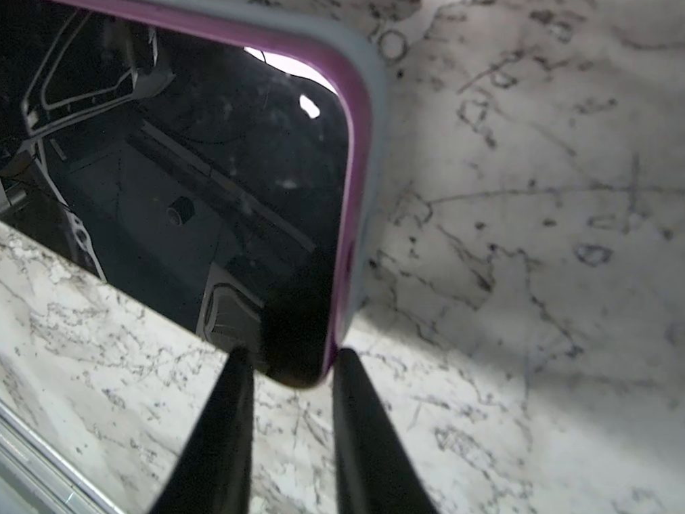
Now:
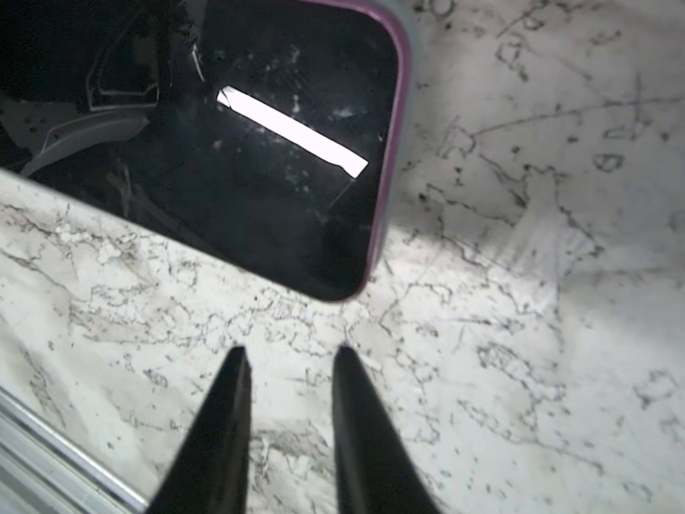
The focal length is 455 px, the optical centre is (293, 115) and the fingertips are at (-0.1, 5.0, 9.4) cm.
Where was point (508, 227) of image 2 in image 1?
[470, 310]
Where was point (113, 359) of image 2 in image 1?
[73, 374]
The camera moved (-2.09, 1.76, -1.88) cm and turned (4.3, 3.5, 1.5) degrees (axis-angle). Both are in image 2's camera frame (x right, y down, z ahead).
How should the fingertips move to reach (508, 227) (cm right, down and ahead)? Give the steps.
In image 1: (470, 310)
Lens distortion: small
With the camera's turn undone = (470, 310) rotated by (-4.3, -3.5, -1.5) degrees = (450, 342)
Parallax in y = 342 - 227 = 115 px
Pixels from centre = 342 - 115 = 227 px
Depth = (focal length * move down - pixels from centre * move ahead) / parallax = (455 * 1.76 - 227 * (-1.88)) / 115 = (800.8 - (-426.76)) / 115 = 1227.56 / 115 = 10.7 cm
Right of the camera = (x - centre x) * depth / focal length = (508 - 293) * 10.7 / 455 = 5.1 cm
Down from the camera = (y - centre y) * depth / focal length = (227 - 115) * 10.7 / 455 = 2.6 cm
From the fingertips = (right, down, depth) - fingertips = (5.1, 2.6, 10.7) - (-0.1, 5.0, 9.4) = (5.2, -2.4, 1.3) cm
Between the fingers? no
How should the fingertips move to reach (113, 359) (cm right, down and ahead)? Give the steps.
In image 1: (73, 374)
Lens distortion: small
With the camera's turn undone = (73, 374) rotated by (-4.3, -3.5, -1.5) degrees = (34, 438)
Parallax in x = 34 - 113 = -79 px
Pixels from centre = 34 - 293 = -259 px
Depth = (focal length * move right - pixels from centre * move ahead) / parallax = (455 * (-2.09) - (-259) * (-1.88)) / (-79) = (-950.95 - 486.92) / (-79) = -1437.87 / (-79) = 18.2 cm
Right of the camera: about -7.2 cm
Down from the camera: about 9.2 cm
From the fingertips = (right, down, depth) - fingertips = (-7.2, 9.2, 18.2) - (-0.1, 5.0, 9.4) = (-7.1, 4.2, 8.8) cm
Between the fingers? no
